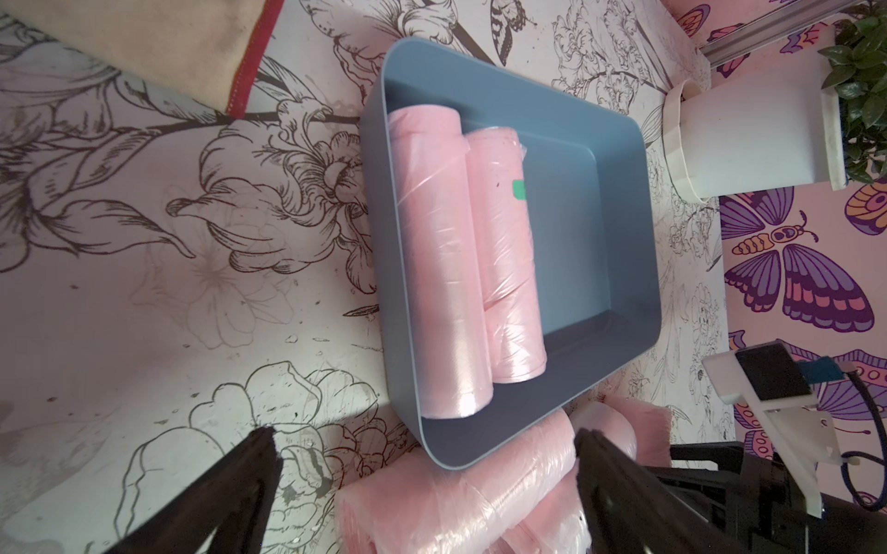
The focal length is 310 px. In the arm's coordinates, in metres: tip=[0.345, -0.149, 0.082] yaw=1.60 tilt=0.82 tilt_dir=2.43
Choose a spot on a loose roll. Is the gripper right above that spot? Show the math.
Loose roll: at (456, 499)
Going straight down, the gripper lands at: (344, 394)
Offset right in the image ≈ 0.036 m
Offset up in the image ≈ -0.039 m
Image right, in the arm's axes = (cos(yaw), sin(yaw)) = (cos(1.60), sin(1.60)) = (-0.029, 1.000)
Image up, in the arm's axes = (-sin(yaw), cos(yaw)) = (-1.000, -0.029)
Move = offset right × image right + offset up × image up = 0.036 × (-0.029, 1.000) + (-0.039) × (-1.000, -0.029) = (0.038, 0.037) m
Target = tip + move = (0.345, -0.149) + (0.038, 0.037) = (0.383, -0.112) m
Distance to move = √(0.038² + 0.037²) = 0.053 m
Lined up (within 0.02 m)? 0.053 ≥ 0.02, so no
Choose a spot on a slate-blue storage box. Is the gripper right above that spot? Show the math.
Slate-blue storage box: at (576, 249)
Going straight down, the gripper lands at: (344, 394)
Offset right in the image ≈ 0.209 m
Offset up in the image ≈ 0.087 m
Image right, in the arm's axes = (cos(yaw), sin(yaw)) = (cos(1.60), sin(1.60)) = (-0.029, 1.000)
Image up, in the arm's axes = (-sin(yaw), cos(yaw)) = (-1.000, -0.029)
Move = offset right × image right + offset up × image up = 0.209 × (-0.029, 1.000) + 0.087 × (-1.000, -0.029) = (-0.093, 0.206) m
Target = tip + move = (0.345, -0.149) + (-0.093, 0.206) = (0.252, 0.057) m
Distance to move = √((-0.093)² + 0.206²) = 0.226 m
Lined up (within 0.02 m)? 0.226 ≥ 0.02, so no
